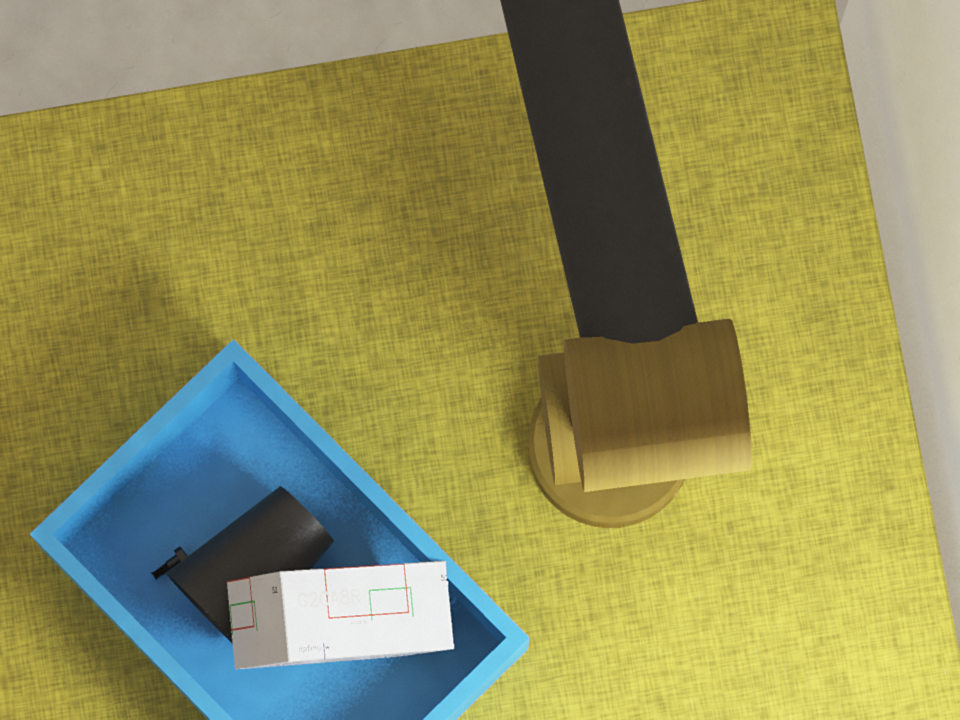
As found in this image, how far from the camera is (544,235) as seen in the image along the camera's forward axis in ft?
10.124

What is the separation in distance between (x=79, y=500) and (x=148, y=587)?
10.0 centimetres

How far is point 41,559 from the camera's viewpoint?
3043mm

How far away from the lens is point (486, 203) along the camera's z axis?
309.0 cm

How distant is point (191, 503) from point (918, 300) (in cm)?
56.1

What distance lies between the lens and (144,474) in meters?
3.051

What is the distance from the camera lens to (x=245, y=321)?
3074 millimetres

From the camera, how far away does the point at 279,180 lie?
309.3 centimetres

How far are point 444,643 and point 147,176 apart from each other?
1.388ft

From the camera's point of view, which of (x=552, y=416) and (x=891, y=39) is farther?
(x=891, y=39)

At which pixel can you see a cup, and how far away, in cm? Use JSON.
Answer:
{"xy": [250, 553], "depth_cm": 296.7}

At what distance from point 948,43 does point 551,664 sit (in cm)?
56.1

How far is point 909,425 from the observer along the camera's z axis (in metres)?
3.061

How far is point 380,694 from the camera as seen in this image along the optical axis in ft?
9.918

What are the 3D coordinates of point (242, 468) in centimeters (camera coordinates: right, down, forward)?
(-17.3, 7.9, 305.2)

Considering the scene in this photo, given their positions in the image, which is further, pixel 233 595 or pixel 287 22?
pixel 287 22

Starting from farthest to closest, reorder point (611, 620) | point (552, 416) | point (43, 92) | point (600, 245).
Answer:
1. point (43, 92)
2. point (611, 620)
3. point (552, 416)
4. point (600, 245)

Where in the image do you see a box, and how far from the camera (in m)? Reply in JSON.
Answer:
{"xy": [339, 614], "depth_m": 2.913}

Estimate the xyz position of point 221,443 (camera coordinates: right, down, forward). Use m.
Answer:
(-0.188, 0.061, 3.055)
